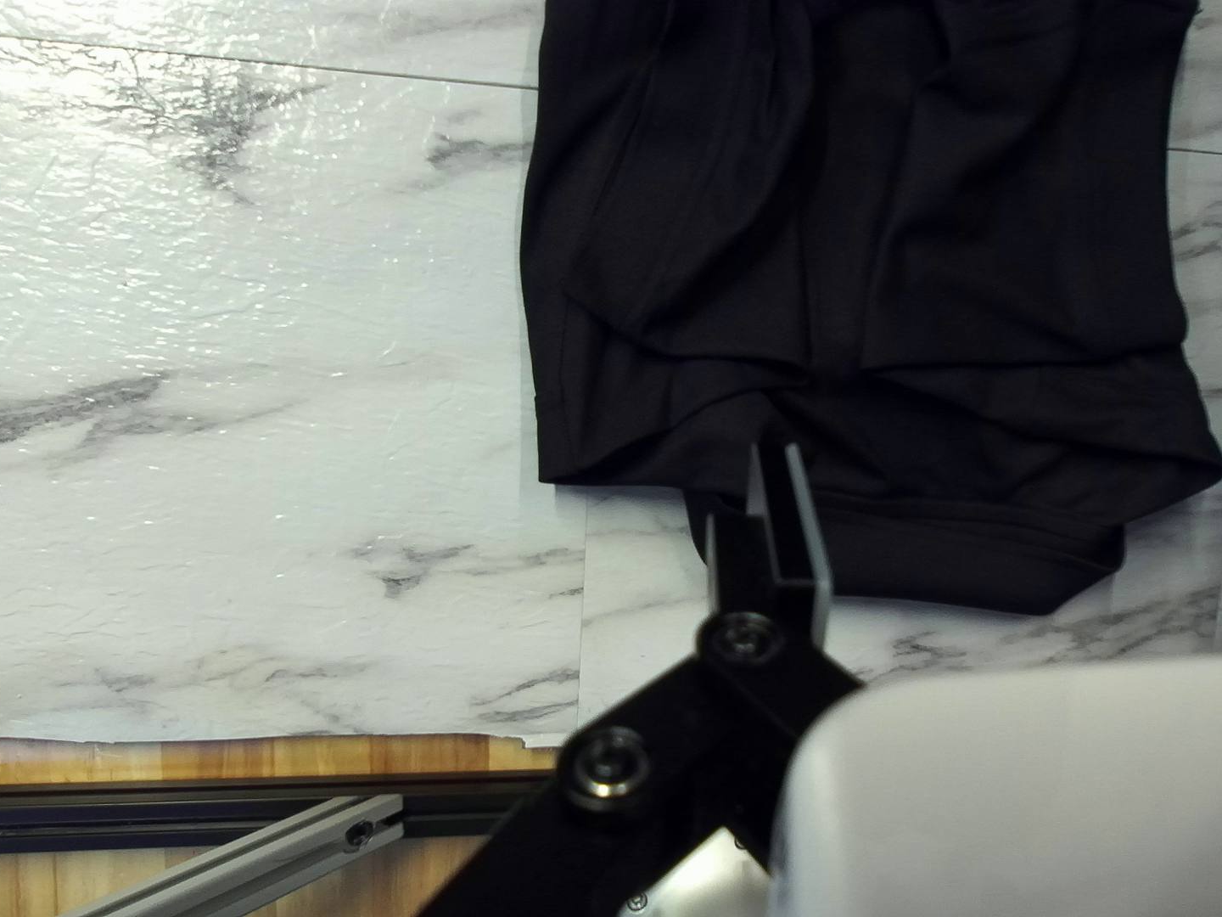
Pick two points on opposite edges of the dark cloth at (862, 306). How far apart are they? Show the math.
Actual size ≈ 27.8 cm
Edge pixels: (526, 306), (1182, 306)
Size in pixels = 1182 - 526 = 656 px
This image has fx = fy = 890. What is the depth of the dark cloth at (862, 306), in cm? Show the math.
Depth = focal length × actual size / size in pixels = 890 × 27.8 / 656 = 37.7 cm
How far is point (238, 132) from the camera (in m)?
0.345
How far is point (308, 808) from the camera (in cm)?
38.0
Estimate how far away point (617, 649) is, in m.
0.394
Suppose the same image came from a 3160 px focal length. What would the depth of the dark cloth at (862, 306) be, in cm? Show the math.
Depth = focal length × actual size / size in pixels = 3160 × 27.8 / 656 = 133.9 cm
